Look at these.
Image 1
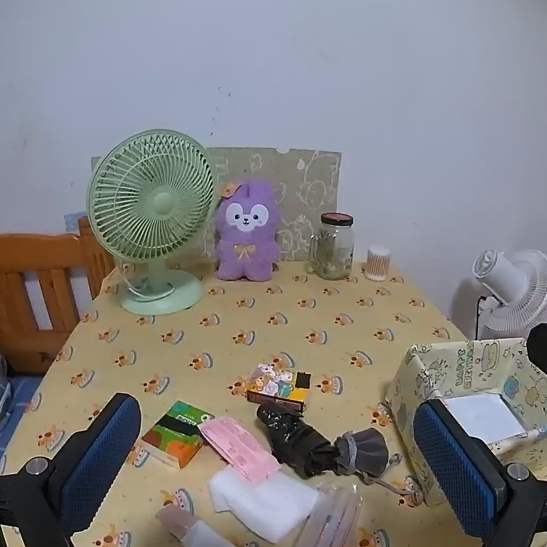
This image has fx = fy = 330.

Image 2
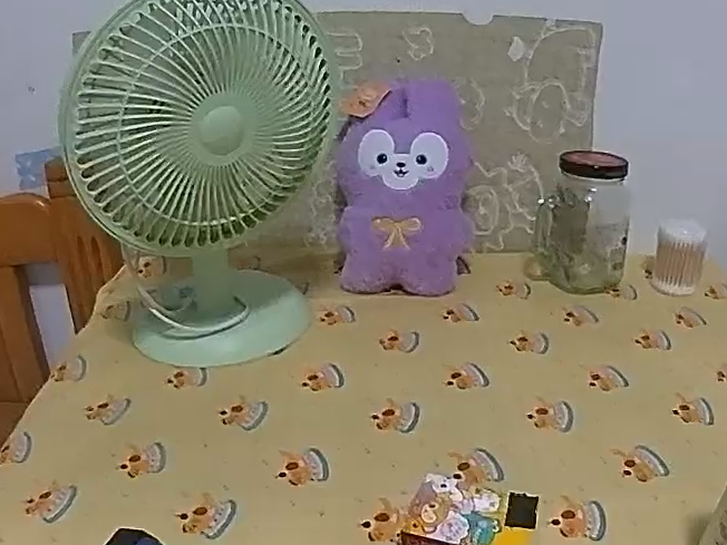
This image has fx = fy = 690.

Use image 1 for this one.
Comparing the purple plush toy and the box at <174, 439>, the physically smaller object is the box.
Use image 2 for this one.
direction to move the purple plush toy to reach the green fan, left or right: left
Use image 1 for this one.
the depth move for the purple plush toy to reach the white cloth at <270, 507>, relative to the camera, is closer
